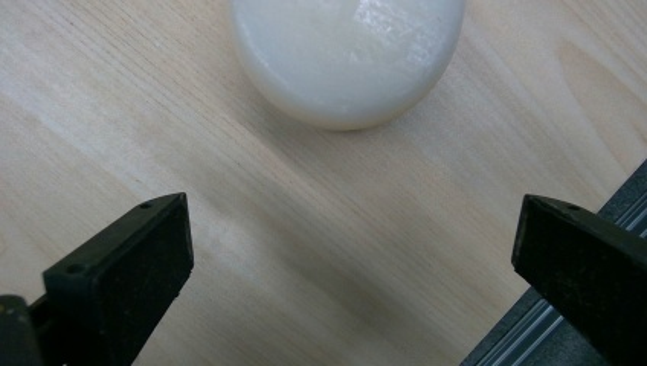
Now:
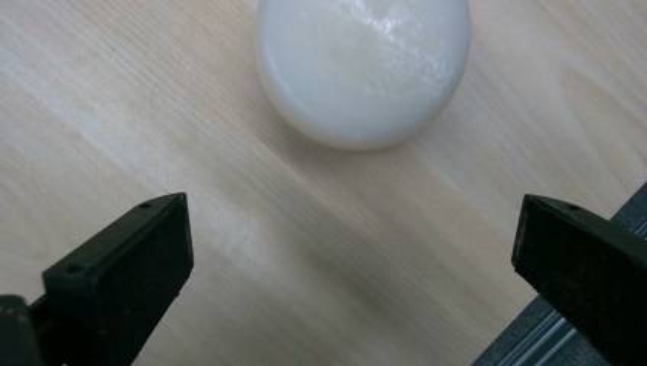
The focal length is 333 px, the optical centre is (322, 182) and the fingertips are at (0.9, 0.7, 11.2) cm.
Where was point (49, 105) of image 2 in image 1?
out of view
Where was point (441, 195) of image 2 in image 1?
[434, 179]
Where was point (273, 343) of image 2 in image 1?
[259, 341]
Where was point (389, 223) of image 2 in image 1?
[380, 209]
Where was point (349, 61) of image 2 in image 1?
[331, 26]
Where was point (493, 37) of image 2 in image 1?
[487, 8]
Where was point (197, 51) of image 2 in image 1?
[167, 25]
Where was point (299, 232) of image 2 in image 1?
[284, 222]
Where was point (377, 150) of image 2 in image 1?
[365, 130]
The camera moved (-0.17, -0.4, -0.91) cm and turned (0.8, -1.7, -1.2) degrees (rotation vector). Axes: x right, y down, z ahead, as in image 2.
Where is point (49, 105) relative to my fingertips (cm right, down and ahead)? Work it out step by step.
Match in image 1: out of view, so can't triangulate
Depth by eye ≈ 12.6 cm
Right of the camera ≈ -10.5 cm
Down from the camera ≈ -2.9 cm
Offset = (right, down, depth) − fingertips = (-10.5, -2.9, 12.6) − (0.9, 0.7, 11.2) = (-11.4, -3.6, 1.4) cm
Between the fingers? no
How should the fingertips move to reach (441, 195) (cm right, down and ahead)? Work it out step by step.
Match in image 1: (434, 179)
Lens distortion: small
With the camera's turn undone = (434, 179) rotated by (-0.8, 1.7, 1.2) degrees = (445, 186)
Disparity in y = 186 − 195 = -9 px, too small to triangulate
Depth by eye ≈ 13.3 cm
Right of the camera = (x − centre x) × depth / focal length = (441 − 322) × 13.3 / 333 = 4.8 cm
Down from the camera = (y − centre y) × depth / focal length = (195 − 182) × 13.3 / 333 = 0.5 cm
Offset = (right, down, depth) − fingertips = (4.8, 0.5, 13.3) − (0.9, 0.7, 11.2) = (3.9, -0.2, 2.1) cm
Between the fingers? no
